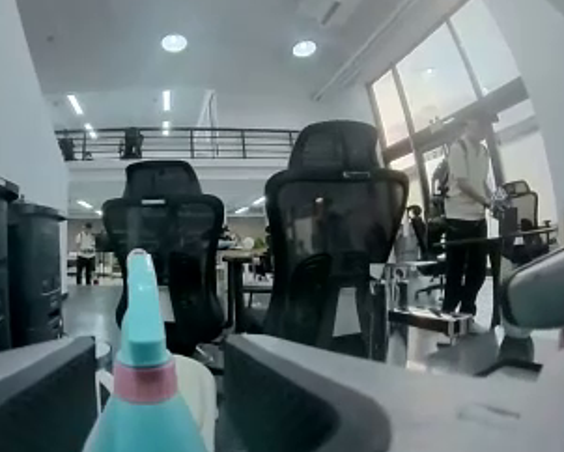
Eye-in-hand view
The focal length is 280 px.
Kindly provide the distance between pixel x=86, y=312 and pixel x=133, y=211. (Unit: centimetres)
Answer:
238.2 centimetres
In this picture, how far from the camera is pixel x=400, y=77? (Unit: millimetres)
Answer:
5589 millimetres
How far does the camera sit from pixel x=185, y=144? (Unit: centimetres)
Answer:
583.9 centimetres
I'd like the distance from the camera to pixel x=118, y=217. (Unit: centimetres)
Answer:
95.8 centimetres
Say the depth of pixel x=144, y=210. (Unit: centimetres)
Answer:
97.5 centimetres
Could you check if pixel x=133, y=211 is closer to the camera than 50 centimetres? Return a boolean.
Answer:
false
